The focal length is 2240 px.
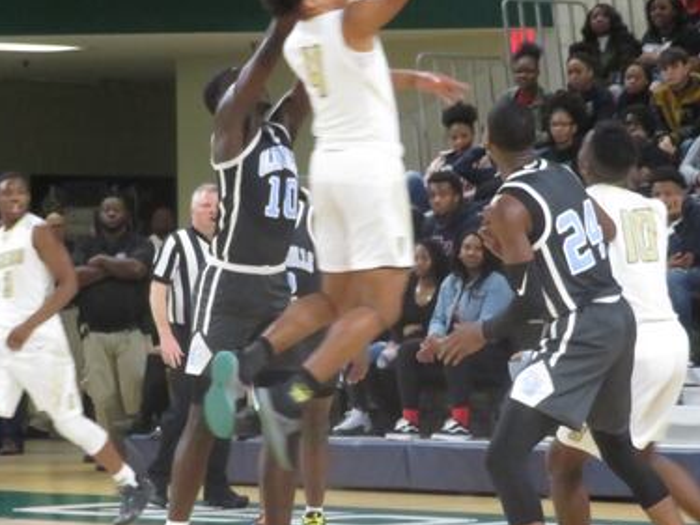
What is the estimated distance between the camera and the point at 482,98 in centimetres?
2046

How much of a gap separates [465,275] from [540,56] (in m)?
3.56

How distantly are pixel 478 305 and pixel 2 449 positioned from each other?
21.9 feet

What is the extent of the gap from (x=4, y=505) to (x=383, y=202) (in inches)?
270

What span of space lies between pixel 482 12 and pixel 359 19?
1231 cm

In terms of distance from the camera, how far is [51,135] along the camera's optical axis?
26.8 metres

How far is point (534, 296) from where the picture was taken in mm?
8027

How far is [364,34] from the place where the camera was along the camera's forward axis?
813cm

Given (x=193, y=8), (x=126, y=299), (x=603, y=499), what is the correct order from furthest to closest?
(x=193, y=8) > (x=126, y=299) > (x=603, y=499)

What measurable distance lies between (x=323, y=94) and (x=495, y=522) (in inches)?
195

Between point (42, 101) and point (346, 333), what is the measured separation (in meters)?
19.1

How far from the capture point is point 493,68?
2063 cm

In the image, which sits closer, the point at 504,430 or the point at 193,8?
the point at 504,430

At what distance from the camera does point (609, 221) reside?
826cm

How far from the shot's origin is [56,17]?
20.6 metres

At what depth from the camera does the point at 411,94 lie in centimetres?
2077

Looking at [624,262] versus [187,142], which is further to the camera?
[187,142]

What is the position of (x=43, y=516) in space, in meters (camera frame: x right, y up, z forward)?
(-1.83, -1.52, 13.44)

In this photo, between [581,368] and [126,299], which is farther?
[126,299]

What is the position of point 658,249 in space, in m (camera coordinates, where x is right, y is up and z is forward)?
(1.18, 0.05, 8.52)

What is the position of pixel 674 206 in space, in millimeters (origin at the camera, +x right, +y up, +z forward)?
(2169, 374, 14889)

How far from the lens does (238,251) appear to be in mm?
9050

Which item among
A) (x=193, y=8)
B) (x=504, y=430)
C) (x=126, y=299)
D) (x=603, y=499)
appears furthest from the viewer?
(x=193, y=8)
